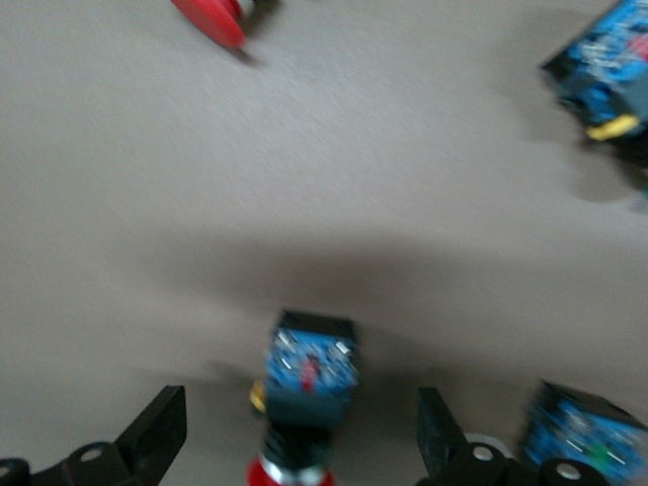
Could you estimate how far the red button at pixel column 309, row 370 is from the camera?
Answer:
16.5 cm
Let me know the depth of the spot at column 594, row 267.
Answer:
17.8 cm
Tell me the distance from the camera to the spot at column 153, row 254.
Answer:
18.0 cm
What is the distance between the camera and the spot at column 597, row 367?
Answer:
18.6 cm
Depth estimate for the spot at column 527, row 147, please.
Answer:
16.9 cm
How far away from the viewer does the spot at column 395, row 212 sit?
Answer:
17.5 cm
Not the pixel distance, the real one: how far is the spot at column 527, row 147 from the red button at pixel column 309, row 370?
Answer:
13.4 cm
Tell which is farther away: the spot at column 629, row 49 or the spot at column 593, row 332.
Answer:
the spot at column 593, row 332
